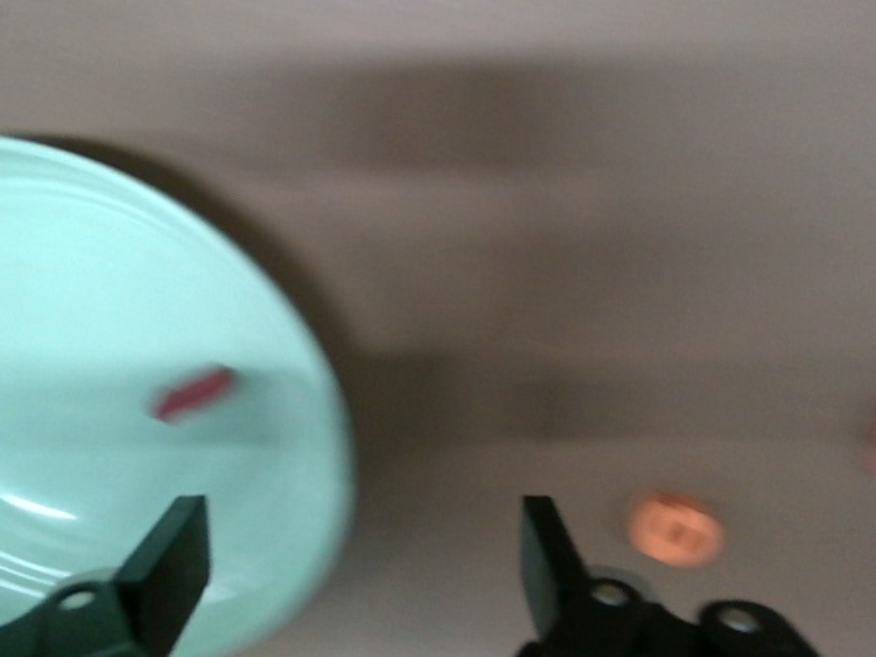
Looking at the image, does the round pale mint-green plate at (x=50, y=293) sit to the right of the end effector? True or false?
False
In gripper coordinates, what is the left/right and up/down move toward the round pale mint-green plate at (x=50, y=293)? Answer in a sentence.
The sideways and vertical offset from the gripper's axis to the round pale mint-green plate at (x=50, y=293) is 0.101 m left and 0.054 m up.
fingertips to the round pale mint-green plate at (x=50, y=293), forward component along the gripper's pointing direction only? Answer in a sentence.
Moving straight along its axis, the tool tip reaches the level of the round pale mint-green plate at (x=50, y=293) after 0.039 m.
